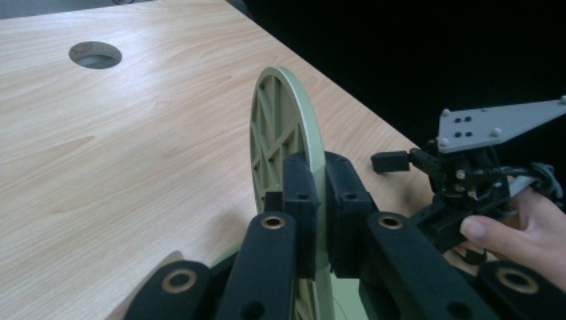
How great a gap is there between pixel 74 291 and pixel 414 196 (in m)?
0.331

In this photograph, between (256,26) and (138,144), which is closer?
(138,144)

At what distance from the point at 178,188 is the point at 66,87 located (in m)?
0.156

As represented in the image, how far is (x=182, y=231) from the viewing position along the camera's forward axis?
0.231m

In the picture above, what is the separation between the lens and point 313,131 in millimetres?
105

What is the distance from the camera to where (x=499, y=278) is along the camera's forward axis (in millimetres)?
56

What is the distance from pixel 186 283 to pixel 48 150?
0.248 meters

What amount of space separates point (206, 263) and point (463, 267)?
0.254m

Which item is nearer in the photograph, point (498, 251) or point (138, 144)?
point (498, 251)

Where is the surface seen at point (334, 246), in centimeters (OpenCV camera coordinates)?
(1.4, 2.4, 8.1)

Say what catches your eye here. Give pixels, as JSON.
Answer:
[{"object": "raised disc", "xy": [285, 140]}]

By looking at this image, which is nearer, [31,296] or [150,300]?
[150,300]

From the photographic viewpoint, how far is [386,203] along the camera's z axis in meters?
0.319

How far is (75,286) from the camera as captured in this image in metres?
0.187

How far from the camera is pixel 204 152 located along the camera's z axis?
284mm

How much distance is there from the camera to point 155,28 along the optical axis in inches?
15.00

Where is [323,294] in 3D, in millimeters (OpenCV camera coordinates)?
(12, 41, 88)

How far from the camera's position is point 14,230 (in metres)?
0.195
